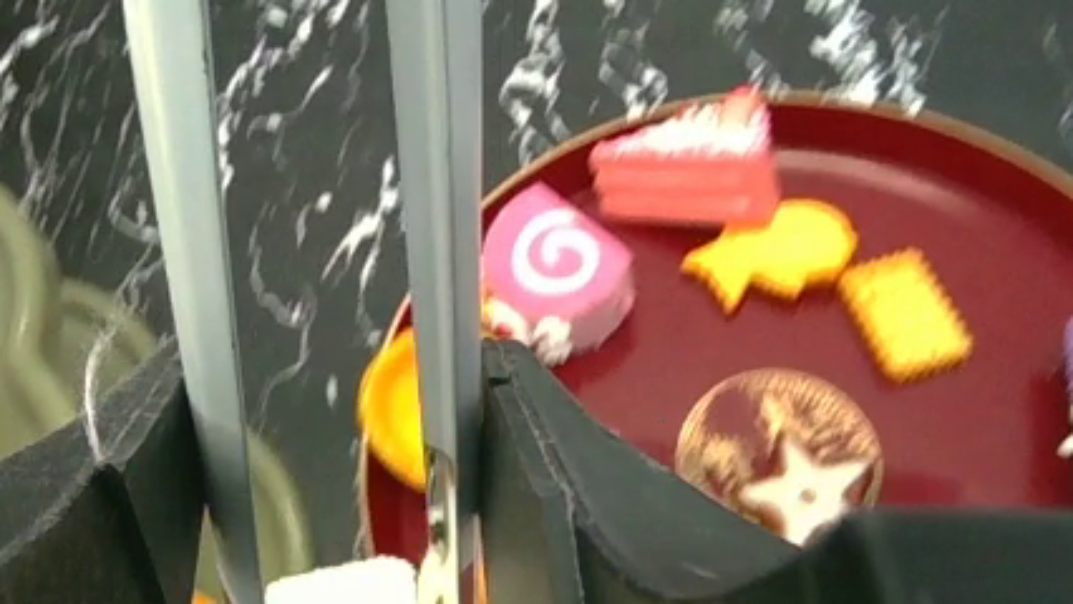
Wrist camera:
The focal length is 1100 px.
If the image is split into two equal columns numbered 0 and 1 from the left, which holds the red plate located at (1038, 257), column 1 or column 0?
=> Column 1.
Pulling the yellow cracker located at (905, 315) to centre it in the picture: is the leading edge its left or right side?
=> Left.
